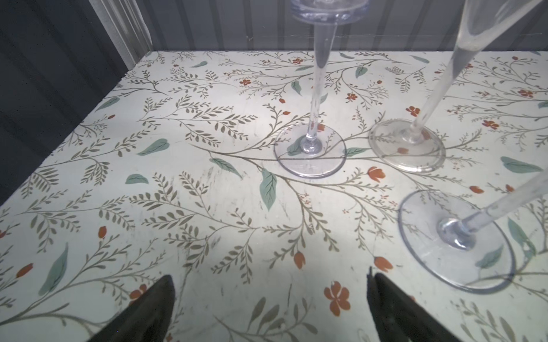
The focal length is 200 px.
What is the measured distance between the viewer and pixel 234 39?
0.368 metres

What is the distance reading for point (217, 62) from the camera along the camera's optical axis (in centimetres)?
31.4

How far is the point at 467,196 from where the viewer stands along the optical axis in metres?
0.165

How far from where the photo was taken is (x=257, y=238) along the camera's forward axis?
14.9cm

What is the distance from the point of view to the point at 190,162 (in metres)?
0.195

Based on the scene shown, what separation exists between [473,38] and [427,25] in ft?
0.927

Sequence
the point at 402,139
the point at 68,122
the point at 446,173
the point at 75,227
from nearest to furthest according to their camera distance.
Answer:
the point at 75,227 < the point at 446,173 < the point at 402,139 < the point at 68,122

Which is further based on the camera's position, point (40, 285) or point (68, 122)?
point (68, 122)

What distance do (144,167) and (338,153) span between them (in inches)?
7.55

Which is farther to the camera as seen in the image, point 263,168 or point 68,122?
point 68,122

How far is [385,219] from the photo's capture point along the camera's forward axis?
156 mm

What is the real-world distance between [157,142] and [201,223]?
112mm

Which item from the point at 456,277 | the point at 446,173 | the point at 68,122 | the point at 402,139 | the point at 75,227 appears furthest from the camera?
the point at 68,122

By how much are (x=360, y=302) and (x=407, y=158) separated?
13.2 cm

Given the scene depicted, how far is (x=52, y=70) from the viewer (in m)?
0.248

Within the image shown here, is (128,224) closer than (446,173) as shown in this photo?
Yes

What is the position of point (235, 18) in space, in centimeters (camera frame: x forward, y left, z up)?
(34.2, 6.6, 24.6)

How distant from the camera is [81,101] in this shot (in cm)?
28.0

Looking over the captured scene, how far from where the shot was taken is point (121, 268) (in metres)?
0.139

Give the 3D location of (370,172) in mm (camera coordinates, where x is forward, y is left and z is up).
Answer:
(182, -88, -1)

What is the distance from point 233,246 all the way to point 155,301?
7.1 cm

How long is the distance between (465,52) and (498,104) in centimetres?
16.8

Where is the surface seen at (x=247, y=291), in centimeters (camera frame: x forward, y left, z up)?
(12.9, 1.7, -7.4)
